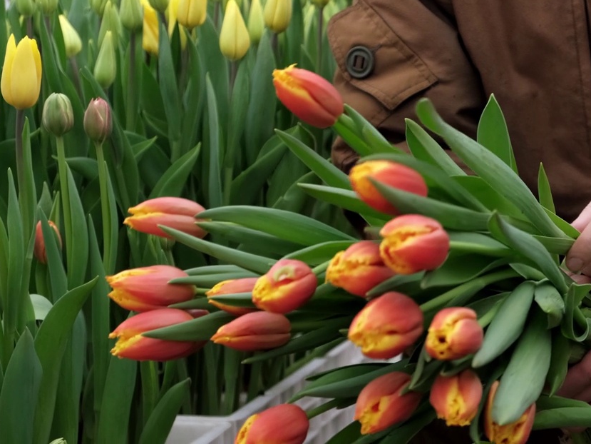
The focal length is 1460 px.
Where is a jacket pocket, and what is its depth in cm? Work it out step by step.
Pixel: (376, 59)
Edges: (338, 13), (408, 98)
Apparent size = √((408 − 338)² + (98 − 13)²) = 110 px
Actual size ≈ 11.3 cm
Distance = focal length × actual size / apparent size = 1460 × 11.3 / 110 = 150.0 cm
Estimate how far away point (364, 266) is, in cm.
93.5
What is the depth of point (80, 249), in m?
1.252
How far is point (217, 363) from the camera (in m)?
1.576
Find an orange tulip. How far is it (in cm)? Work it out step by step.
Pixel: (150, 344)
Edges: (110, 338), (201, 342)
Apparent size = √((201 − 110)² + (342 − 338)²) = 91 px
Actual size ≈ 6.3 cm
Distance = focal length × actual size / apparent size = 1460 × 6.3 / 91 = 101.1 cm
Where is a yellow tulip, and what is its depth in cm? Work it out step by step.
Pixel: (21, 73)
Edges: (20, 109), (23, 37)
Apparent size = √((23 − 20)² + (109 − 37)²) = 72 px
Actual size ≈ 5.8 cm
Distance = focal length × actual size / apparent size = 1460 × 5.8 / 72 = 117.6 cm
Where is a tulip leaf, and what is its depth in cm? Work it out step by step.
Pixel: (278, 225)
Edges: (203, 212), (353, 239)
Apparent size = √((353 − 203)² + (239 − 212)²) = 152 px
Actual size ≈ 11.1 cm
Distance = focal length × actual size / apparent size = 1460 × 11.1 / 152 = 106.6 cm
